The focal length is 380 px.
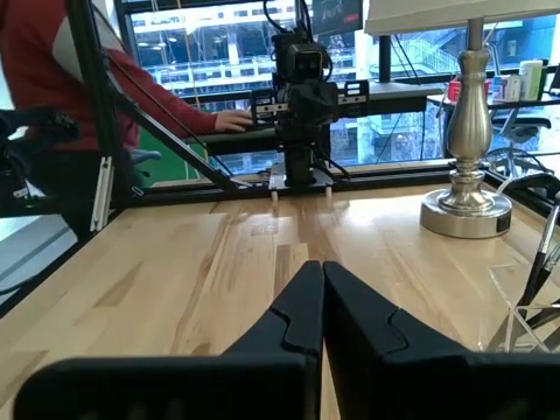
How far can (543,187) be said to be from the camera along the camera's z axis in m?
0.613

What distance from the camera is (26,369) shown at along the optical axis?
35.4cm

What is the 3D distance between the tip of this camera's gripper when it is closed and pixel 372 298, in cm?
2.9

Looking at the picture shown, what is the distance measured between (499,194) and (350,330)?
0.591m

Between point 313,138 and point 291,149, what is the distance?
0.048 m

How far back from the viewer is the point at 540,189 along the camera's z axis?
617mm

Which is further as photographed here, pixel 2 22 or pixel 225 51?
pixel 225 51

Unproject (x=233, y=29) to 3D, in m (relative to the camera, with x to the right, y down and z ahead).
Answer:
(-0.406, -1.602, 3.362)

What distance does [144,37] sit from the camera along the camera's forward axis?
343.9 centimetres

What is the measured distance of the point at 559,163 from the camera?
10.881 ft

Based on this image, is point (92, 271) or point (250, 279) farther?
point (92, 271)

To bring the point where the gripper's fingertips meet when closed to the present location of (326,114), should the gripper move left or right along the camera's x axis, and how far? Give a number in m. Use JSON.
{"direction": "right", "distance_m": 0.050}

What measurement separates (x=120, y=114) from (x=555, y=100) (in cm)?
251.1

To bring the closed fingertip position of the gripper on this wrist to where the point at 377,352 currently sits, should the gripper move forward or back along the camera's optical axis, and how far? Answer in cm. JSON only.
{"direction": "back", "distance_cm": 4.9}

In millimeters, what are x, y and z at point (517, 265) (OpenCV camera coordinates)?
(285, 67, 442)

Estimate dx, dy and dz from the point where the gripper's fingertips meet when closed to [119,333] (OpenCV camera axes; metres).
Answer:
(-0.179, 0.109, 0.285)

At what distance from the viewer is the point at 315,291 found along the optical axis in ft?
0.273

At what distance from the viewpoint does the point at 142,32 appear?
3426mm

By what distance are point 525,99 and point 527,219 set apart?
2.063 meters

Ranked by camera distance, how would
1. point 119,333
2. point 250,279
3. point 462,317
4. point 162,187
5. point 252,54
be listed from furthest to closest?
point 252,54 → point 162,187 → point 250,279 → point 119,333 → point 462,317

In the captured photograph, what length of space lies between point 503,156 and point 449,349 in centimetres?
337.7

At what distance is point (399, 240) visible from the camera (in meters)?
0.531

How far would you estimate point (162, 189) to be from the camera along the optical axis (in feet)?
2.680

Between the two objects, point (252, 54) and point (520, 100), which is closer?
point (520, 100)

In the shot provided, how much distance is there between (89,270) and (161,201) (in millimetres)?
260

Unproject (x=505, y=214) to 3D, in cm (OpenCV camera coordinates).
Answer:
(31.1, 0.6, 50.8)

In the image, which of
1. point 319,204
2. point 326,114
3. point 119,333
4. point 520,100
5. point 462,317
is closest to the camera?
point 462,317
